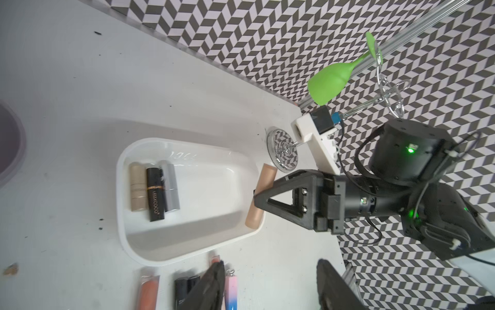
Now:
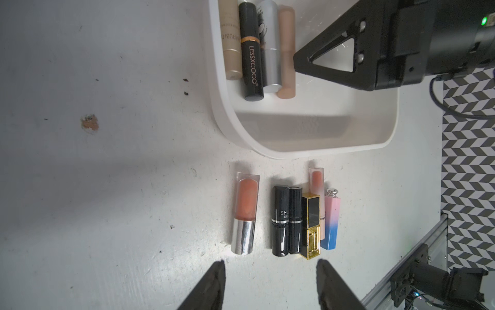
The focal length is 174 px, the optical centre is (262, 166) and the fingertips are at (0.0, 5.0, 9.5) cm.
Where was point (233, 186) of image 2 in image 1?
[136, 289]
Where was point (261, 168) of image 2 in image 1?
[164, 268]
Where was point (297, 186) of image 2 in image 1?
[197, 275]
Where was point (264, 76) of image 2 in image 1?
[165, 205]
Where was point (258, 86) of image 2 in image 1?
[160, 214]
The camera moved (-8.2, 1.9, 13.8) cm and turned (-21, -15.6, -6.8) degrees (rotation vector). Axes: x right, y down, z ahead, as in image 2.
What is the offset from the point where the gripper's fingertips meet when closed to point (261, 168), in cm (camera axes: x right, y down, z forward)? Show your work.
In image 1: (164, 268)
Lens distortion: small
Corrected for the turn = (164, 268) rotated by (21, 15.6, 6.8) degrees = (221, 182)
Shift in x = 221 − 261 = -40 px
Pixels from centre = 221 − 262 = -41 px
Depth = (focal length × move right − pixels from centre × move ahead) ÷ shift = (174 × (-8.2) − (-41) × 13.8) ÷ (-40) = (-1426.8 − (-565.8)) ÷ (-40) = -861 ÷ (-40) = 21.5 cm
Right of the camera = (x − centre x) × depth ÷ focal length = (261 − 262) × 21.5 ÷ 174 = -0.1 cm
Down from the camera = (y − centre y) × depth ÷ focal length = (168 − 166) × 21.5 ÷ 174 = 0.2 cm
Offset = (right, down, depth) − fingertips = (-0.1, 0.2, 21.5) − (0.0, 5.0, 9.5) = (-0.1, -4.8, 12.0) cm
Between the fingers? no
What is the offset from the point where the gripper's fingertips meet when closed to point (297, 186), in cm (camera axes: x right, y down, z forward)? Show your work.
In image 1: (197, 275)
Lens distortion: small
Corrected for the turn = (197, 275) rotated by (21, 15.6, 6.8) degrees = (246, 192)
Shift in x = 246 − 297 = -51 px
Pixels from centre = 246 − 262 = -16 px
Depth = (focal length × move right − pixels from centre × move ahead) ÷ shift = (174 × (-8.2) − (-16) × 13.8) ÷ (-51) = (-1426.8 − (-220.8)) ÷ (-51) = -1206 ÷ (-51) = 23.6 cm
Right of the camera ≈ 4.7 cm
Down from the camera ≈ 2.5 cm
Offset = (right, down, depth) − fingertips = (4.7, 2.5, 23.6) − (0.0, 5.0, 9.5) = (4.7, -2.5, 14.1) cm
Between the fingers? no
